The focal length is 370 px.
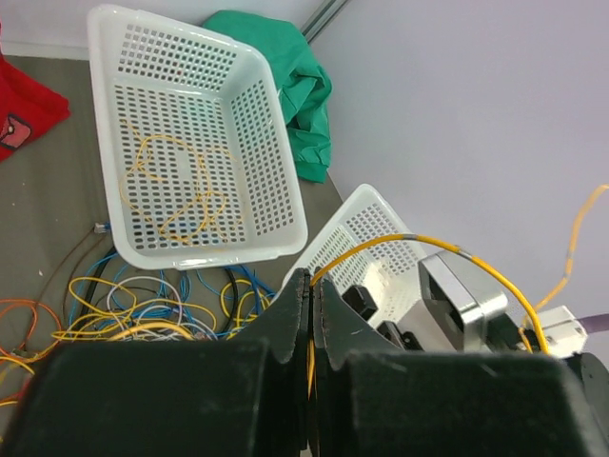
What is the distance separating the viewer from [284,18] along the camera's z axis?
77.0 centimetres

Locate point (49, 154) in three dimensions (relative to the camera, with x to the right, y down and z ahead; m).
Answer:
(-0.341, -0.097, 0.481)

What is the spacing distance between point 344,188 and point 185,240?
424 millimetres

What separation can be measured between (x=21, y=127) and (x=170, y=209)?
0.654 ft

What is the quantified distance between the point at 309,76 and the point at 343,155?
22.0 cm

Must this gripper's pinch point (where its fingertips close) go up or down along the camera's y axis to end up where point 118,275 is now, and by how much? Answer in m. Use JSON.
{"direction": "down", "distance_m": 0.041}

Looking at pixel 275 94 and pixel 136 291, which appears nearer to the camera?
pixel 136 291

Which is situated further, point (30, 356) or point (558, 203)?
point (558, 203)

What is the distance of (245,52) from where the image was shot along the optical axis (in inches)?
23.51

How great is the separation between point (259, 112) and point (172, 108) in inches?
5.45

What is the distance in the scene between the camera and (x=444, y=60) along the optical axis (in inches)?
26.80

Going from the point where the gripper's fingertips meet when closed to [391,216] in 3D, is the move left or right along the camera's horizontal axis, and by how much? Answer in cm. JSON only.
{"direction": "right", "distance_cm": 16.6}

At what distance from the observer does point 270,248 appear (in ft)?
1.676

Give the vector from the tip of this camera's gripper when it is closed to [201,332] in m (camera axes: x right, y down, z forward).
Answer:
(-0.151, 0.125, 0.365)

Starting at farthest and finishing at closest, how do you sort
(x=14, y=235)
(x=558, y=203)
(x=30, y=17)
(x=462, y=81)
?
(x=462, y=81), (x=558, y=203), (x=30, y=17), (x=14, y=235)

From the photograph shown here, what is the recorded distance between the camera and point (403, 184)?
802 millimetres

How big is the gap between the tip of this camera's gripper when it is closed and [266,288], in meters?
0.479

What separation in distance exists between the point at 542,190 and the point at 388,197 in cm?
30.3

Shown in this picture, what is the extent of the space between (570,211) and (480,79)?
0.893ft

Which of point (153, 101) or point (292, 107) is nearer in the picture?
point (153, 101)

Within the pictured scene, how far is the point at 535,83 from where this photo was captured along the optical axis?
0.595m

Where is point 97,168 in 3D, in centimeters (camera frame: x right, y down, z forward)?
(-29.6, -8.6, 51.6)

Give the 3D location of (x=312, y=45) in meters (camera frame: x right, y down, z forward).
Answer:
(0.007, -0.424, 0.852)

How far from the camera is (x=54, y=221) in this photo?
45.7cm

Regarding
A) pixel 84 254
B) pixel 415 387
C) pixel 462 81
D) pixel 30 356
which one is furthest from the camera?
pixel 462 81

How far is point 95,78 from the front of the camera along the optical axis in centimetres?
42.7

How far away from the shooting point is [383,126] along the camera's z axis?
79.6 centimetres
